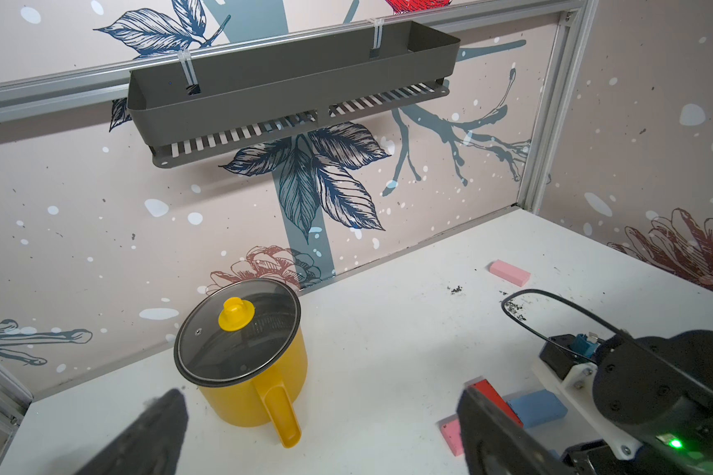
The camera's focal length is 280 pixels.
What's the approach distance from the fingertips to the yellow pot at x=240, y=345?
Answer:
7.6in
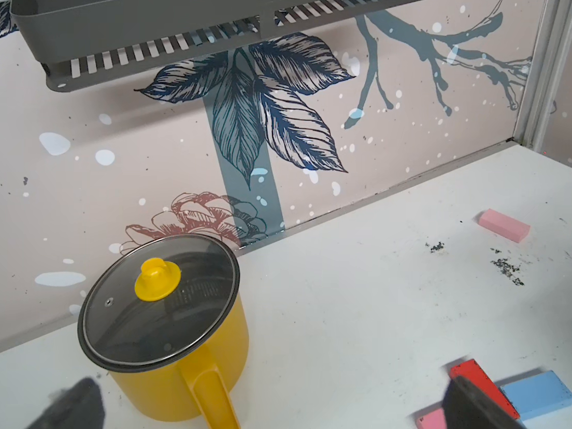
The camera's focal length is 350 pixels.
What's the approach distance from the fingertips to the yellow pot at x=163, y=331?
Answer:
7.1in
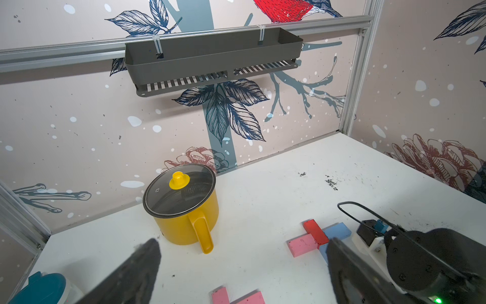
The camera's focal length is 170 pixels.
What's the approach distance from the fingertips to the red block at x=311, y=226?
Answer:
9.2in
